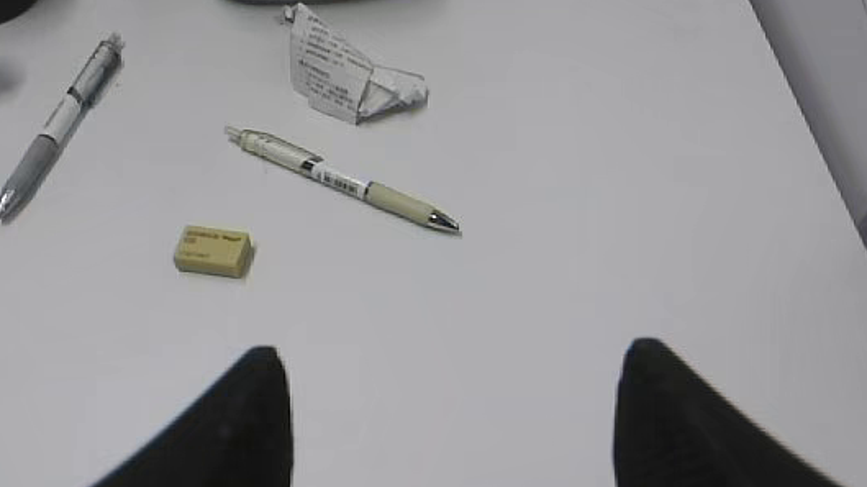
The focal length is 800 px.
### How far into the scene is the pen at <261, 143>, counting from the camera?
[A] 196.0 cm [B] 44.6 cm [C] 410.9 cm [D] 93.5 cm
[B] 44.6 cm

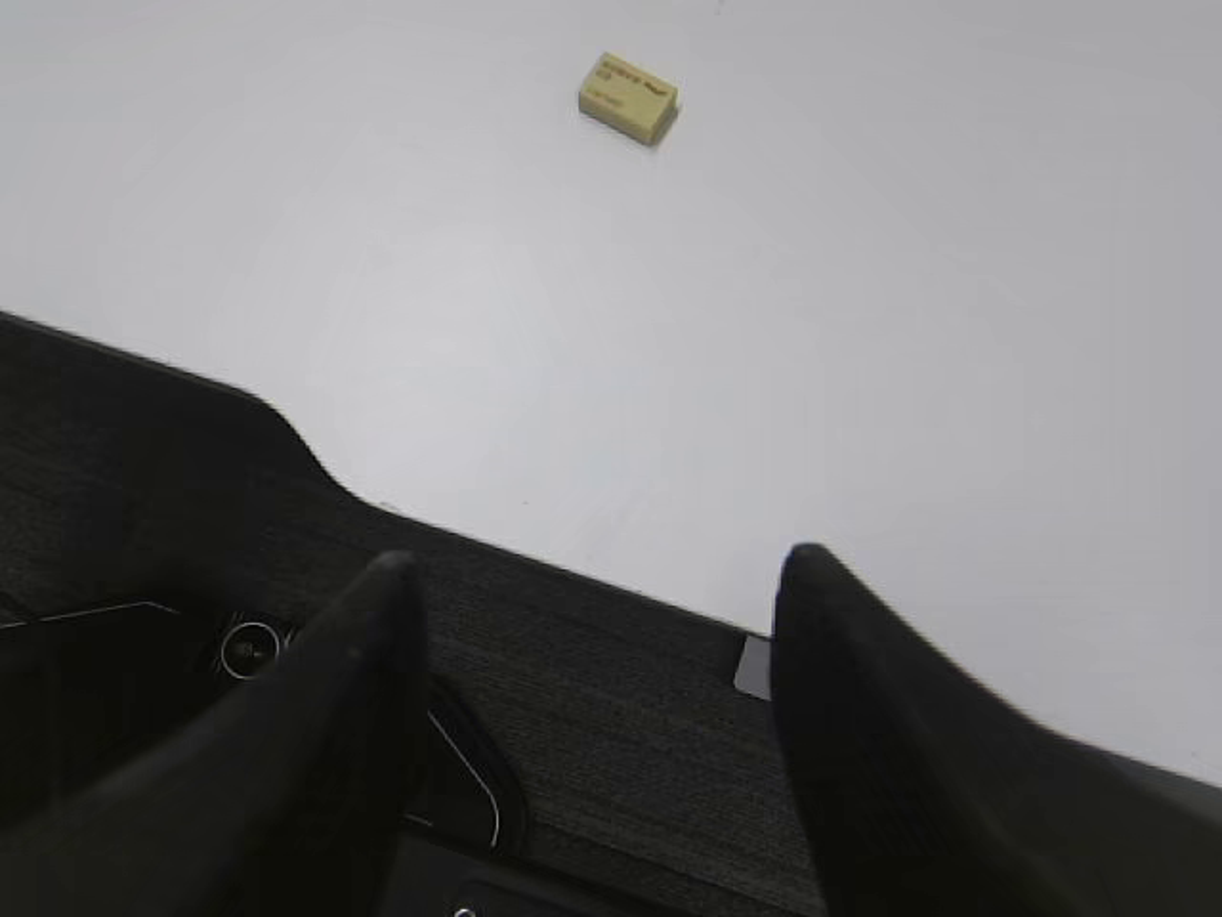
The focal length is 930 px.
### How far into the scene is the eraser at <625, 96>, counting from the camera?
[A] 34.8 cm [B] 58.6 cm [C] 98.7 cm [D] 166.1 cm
[A] 34.8 cm

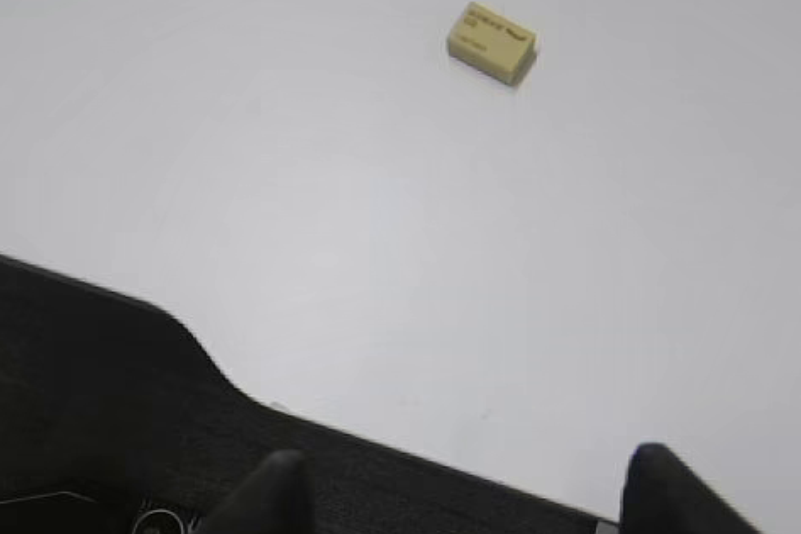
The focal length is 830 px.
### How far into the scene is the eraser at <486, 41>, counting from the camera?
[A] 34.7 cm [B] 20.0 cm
[A] 34.7 cm

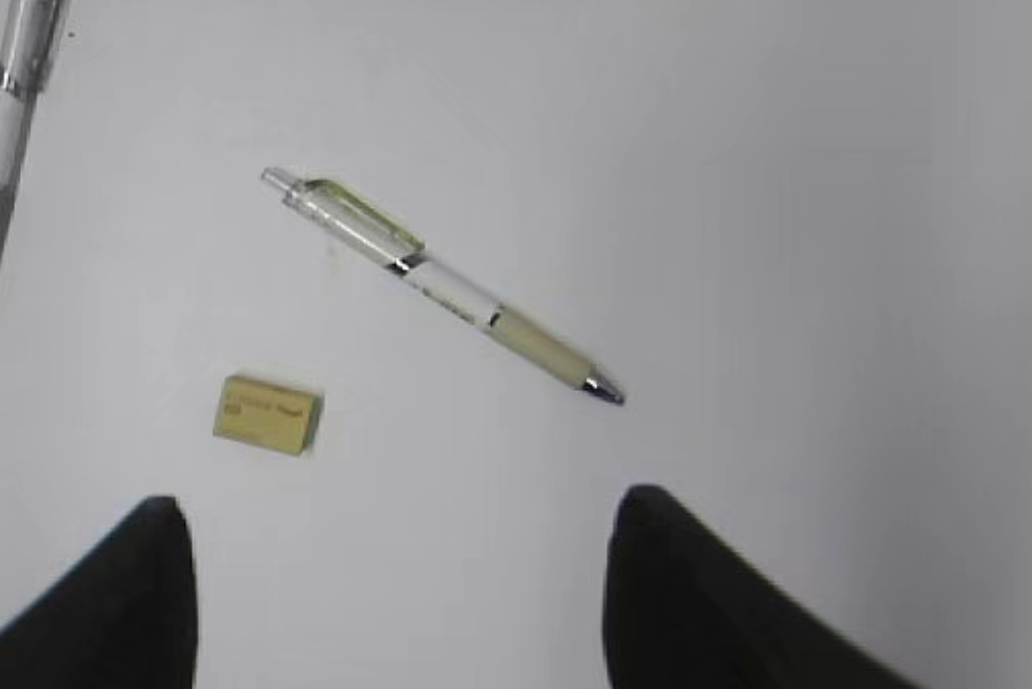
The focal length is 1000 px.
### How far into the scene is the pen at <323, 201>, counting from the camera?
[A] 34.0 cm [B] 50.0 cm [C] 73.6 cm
[A] 34.0 cm

